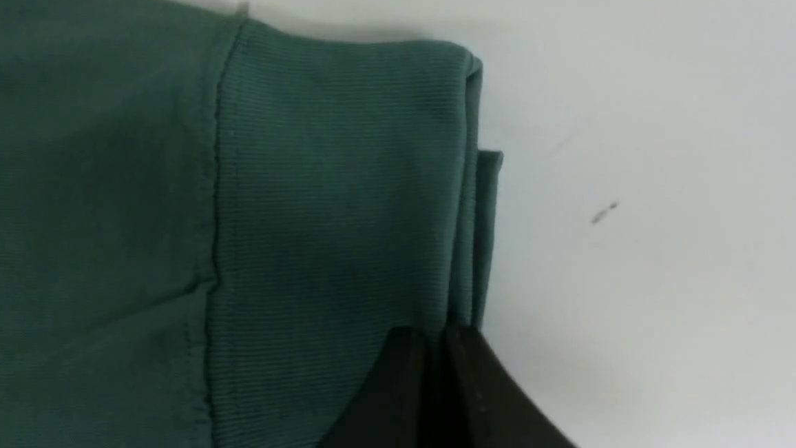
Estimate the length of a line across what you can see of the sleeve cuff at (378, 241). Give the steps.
Actual size ≈ 5.1 cm
Edges: (218, 233), (473, 246)
Size in the image = √((473 - 218)² + (246 - 233)²) = 255 px
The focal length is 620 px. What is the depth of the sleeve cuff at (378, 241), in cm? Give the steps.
Depth = focal length · actual size / size in the image = 620 · 5.1 / 255 = 12.4 cm
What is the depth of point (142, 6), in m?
0.138
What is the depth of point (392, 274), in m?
0.121
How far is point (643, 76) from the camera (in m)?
0.127
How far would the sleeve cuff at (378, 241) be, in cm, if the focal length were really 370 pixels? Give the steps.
Depth = focal length · actual size / size in the image = 370 · 5.1 / 255 = 7.4 cm
